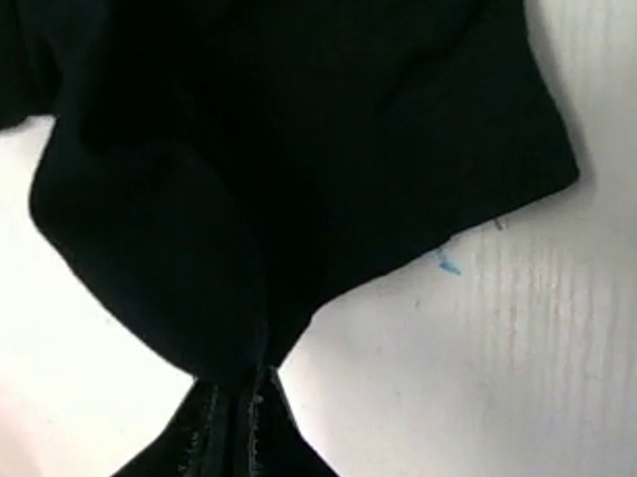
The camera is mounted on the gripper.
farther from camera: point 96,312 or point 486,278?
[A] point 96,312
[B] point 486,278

[A] point 96,312

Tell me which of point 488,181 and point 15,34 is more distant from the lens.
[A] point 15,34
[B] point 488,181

[A] point 15,34

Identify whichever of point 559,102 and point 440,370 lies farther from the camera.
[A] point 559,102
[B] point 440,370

[B] point 440,370

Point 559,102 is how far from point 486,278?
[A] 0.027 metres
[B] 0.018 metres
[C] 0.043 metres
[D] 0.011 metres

[C] 0.043 metres

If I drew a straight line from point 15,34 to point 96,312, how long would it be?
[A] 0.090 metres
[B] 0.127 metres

[A] 0.090 metres

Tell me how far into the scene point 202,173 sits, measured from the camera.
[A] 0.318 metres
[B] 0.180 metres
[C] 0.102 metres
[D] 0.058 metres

[B] 0.180 metres

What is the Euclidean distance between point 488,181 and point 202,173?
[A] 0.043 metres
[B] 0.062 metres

[B] 0.062 metres

